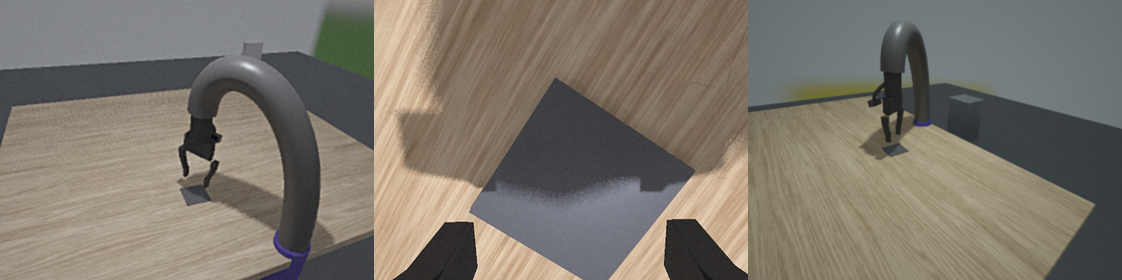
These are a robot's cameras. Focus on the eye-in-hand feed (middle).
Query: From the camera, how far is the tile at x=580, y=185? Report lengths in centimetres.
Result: 17.1 cm
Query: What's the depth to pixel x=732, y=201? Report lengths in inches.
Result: 6.8 in
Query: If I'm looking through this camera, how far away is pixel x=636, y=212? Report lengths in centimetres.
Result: 17.3 cm
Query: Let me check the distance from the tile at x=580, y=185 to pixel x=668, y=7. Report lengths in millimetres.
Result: 87 mm
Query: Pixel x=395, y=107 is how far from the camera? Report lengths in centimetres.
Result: 16.9 cm
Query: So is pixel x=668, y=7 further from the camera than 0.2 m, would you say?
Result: No
